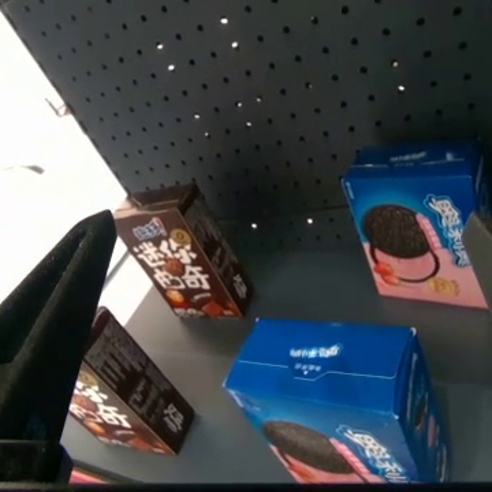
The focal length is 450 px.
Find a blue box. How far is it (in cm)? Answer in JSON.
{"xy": [328, 381], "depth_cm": 22.2}
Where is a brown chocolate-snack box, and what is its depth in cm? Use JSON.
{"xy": [174, 239], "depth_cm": 43.7}
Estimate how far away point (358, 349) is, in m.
0.23
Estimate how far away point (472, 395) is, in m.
0.33
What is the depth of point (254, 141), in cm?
45.0
